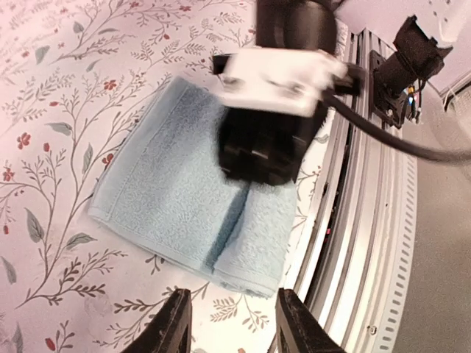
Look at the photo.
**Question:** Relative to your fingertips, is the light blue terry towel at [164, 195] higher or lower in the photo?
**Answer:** higher

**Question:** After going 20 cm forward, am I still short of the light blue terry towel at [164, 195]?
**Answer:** no

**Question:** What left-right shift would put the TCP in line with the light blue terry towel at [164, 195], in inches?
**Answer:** left: 2.3 in

